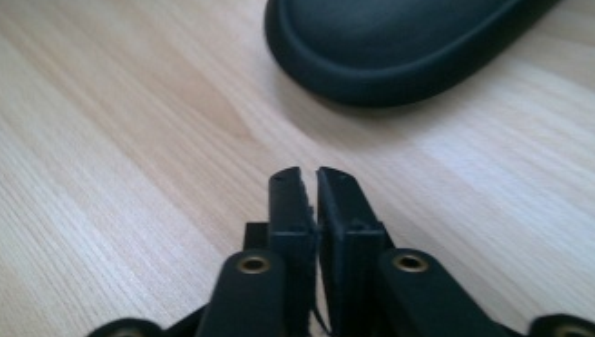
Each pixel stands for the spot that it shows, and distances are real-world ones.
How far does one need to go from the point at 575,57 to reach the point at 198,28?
152mm

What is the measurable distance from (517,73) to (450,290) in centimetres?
12.0

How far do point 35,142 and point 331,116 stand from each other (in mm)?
127

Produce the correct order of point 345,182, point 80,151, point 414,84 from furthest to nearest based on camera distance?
point 80,151 > point 414,84 > point 345,182

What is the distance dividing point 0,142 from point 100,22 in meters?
0.071

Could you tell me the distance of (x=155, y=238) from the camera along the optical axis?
144 millimetres

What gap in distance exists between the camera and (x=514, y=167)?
0.141 meters

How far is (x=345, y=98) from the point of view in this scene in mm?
140

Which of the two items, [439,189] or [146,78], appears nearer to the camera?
[439,189]

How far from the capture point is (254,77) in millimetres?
164

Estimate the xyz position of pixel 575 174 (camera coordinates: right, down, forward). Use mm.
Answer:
(94, 2, 138)

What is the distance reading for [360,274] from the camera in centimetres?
7.6

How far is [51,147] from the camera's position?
0.530 feet

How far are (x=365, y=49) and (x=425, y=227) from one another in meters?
0.064

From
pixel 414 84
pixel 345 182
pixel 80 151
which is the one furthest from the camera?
pixel 80 151

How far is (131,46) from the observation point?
17.6 centimetres

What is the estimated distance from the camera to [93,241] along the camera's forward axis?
0.145 meters

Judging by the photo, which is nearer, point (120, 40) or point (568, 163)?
point (568, 163)

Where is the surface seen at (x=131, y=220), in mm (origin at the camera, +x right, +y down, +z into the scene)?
(-64, 20, 147)

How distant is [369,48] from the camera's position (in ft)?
0.440

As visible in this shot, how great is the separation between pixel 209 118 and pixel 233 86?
0.057ft

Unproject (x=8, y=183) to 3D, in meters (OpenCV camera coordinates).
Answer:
(-0.122, 0.006, 0.158)
